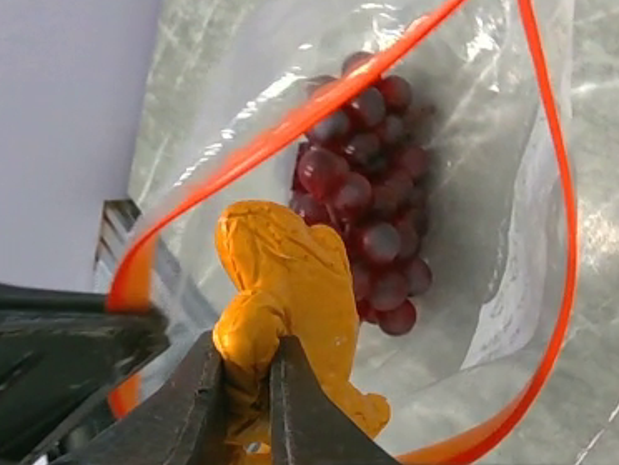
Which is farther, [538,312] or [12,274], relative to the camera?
[12,274]

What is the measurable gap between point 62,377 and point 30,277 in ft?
1.89

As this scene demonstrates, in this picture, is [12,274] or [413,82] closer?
[413,82]

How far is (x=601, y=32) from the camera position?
28.5cm

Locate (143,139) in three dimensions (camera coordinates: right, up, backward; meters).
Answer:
(-0.166, 0.093, -0.650)

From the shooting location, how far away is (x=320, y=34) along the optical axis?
428 millimetres

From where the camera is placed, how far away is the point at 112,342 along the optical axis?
188mm

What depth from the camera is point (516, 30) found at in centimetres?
31.7

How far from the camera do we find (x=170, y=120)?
0.60 metres

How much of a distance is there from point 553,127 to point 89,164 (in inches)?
19.99

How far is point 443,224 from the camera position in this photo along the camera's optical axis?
356 mm

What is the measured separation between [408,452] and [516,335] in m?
0.09

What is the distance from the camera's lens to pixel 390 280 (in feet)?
1.07

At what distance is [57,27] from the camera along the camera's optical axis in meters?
0.59

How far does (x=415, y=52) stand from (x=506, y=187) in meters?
0.10

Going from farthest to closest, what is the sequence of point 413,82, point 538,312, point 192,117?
1. point 192,117
2. point 413,82
3. point 538,312

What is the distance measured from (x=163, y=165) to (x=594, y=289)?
1.400 feet

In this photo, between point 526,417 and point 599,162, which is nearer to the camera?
point 599,162

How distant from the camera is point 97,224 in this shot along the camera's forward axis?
0.72 metres

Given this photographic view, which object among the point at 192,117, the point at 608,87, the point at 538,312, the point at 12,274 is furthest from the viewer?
the point at 12,274

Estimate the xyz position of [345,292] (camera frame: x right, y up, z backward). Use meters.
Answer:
(0.009, -0.015, -0.168)

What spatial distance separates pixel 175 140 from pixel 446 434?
363mm

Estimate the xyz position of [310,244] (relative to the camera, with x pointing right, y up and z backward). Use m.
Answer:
(0.000, -0.003, -0.160)
